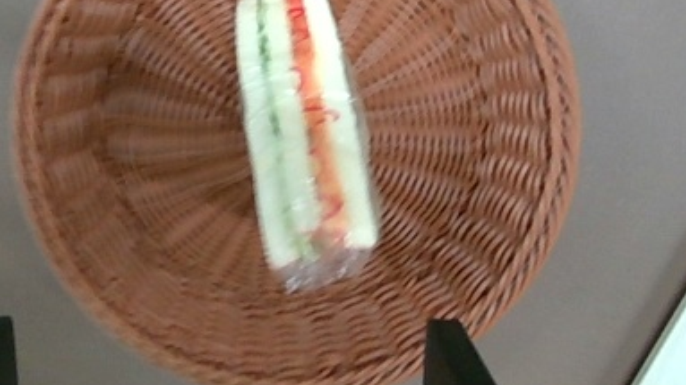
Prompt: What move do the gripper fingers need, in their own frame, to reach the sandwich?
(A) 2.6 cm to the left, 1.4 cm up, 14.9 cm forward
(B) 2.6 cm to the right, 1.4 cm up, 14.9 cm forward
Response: (B) 2.6 cm to the right, 1.4 cm up, 14.9 cm forward

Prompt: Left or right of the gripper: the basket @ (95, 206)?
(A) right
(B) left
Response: (B) left

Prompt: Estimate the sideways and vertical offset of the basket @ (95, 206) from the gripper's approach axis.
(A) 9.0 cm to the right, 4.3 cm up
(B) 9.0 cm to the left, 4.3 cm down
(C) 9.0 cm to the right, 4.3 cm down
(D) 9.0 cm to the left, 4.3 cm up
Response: (B) 9.0 cm to the left, 4.3 cm down

